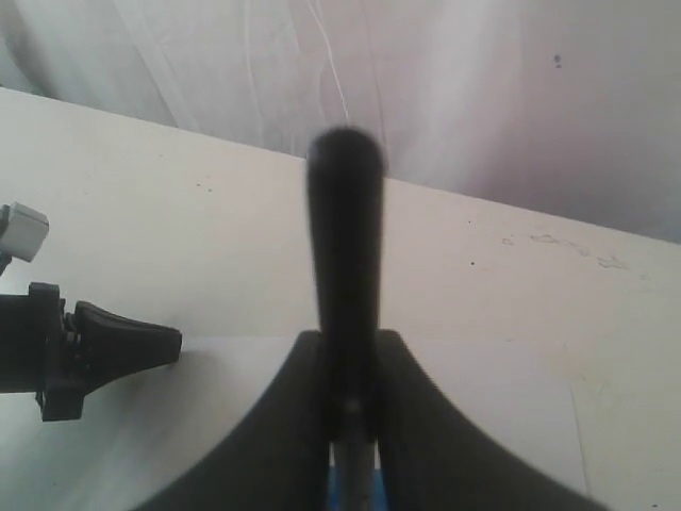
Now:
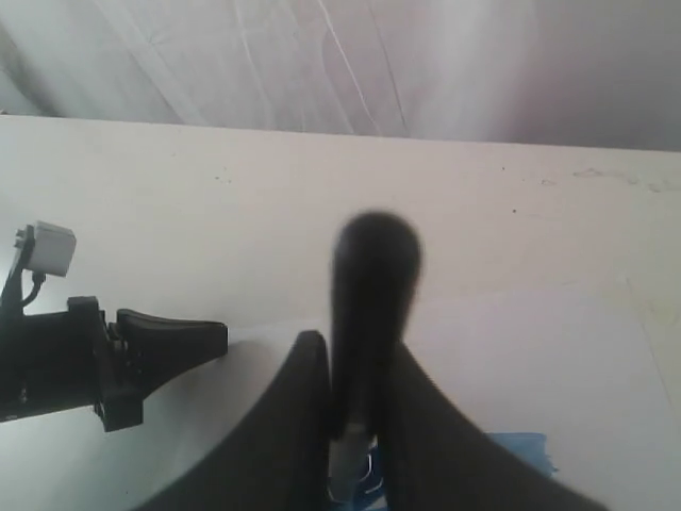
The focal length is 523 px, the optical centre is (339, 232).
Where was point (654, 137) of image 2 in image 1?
[614, 215]
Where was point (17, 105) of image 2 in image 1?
[13, 80]
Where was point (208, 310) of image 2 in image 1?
[166, 314]
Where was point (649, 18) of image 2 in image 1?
[621, 106]
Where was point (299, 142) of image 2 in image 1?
[284, 163]
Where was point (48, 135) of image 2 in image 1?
[39, 115]
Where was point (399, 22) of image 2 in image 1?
[395, 69]
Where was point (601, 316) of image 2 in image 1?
[536, 377]
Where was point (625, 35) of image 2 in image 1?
[597, 118]
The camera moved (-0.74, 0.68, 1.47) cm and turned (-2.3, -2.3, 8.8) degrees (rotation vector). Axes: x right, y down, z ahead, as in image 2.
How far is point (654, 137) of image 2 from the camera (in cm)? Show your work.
Match in image 1: (614, 215)
Lens distortion: small
Without the rotation = (614, 215) rotated by (2.3, 2.3, -8.8) degrees = (635, 149)
Shift in x = 635 - 654 = -19 px
Pixels from centre = 635 - 339 = 296 px
Depth = (focal length · move right - pixels from centre · move ahead) / shift = (523 · (-0.74) - 296 · 1.47) / (-19) = (-387.02 - 435.12) / (-19) = -822.14 / (-19) = 43.3 cm
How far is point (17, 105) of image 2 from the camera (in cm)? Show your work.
Match in image 1: (13, 80)
Lens distortion: small
Without the rotation = (13, 80) rotated by (2.3, 2.3, -8.8) degrees = (18, 111)
Shift in y = 111 - 105 = 6 px, too small to triangulate
Depth ≈ 110.9 cm
